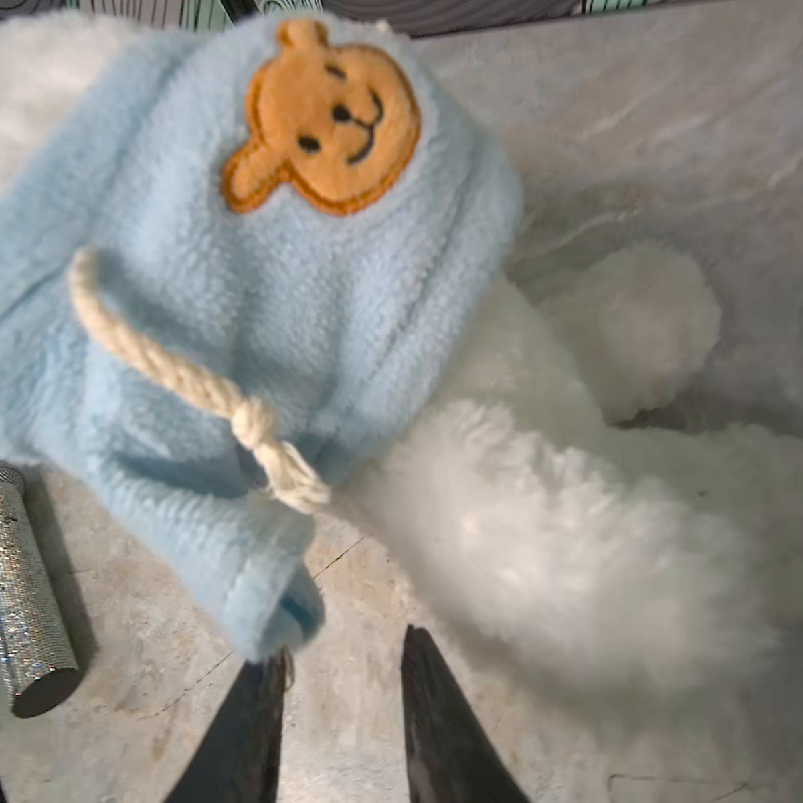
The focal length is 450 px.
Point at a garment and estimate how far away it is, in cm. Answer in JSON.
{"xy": [320, 305], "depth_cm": 8.9}
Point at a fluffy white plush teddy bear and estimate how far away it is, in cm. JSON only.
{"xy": [534, 525], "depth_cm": 9.1}
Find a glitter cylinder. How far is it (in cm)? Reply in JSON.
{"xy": [39, 664], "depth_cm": 29.4}
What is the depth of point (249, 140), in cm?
8.0
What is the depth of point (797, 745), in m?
0.162
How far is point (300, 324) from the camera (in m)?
0.089
